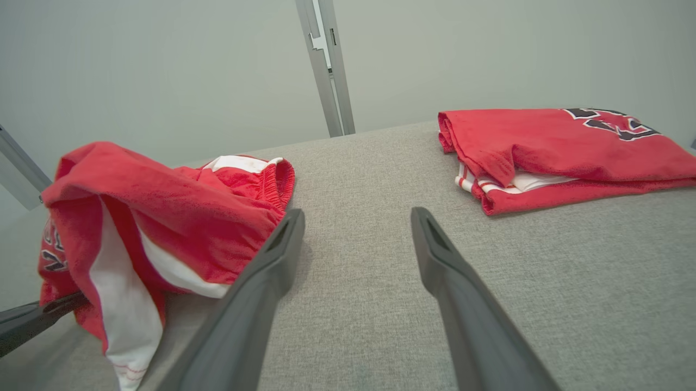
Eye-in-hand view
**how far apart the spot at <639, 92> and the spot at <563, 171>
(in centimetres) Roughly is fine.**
approximately 79 cm

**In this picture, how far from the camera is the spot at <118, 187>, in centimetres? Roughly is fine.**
approximately 13 cm

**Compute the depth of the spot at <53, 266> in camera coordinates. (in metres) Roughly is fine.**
approximately 0.17 m

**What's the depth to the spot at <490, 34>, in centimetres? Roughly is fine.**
approximately 61 cm

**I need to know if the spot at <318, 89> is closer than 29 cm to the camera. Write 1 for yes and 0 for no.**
0

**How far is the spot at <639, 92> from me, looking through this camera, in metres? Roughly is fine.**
approximately 0.68 m

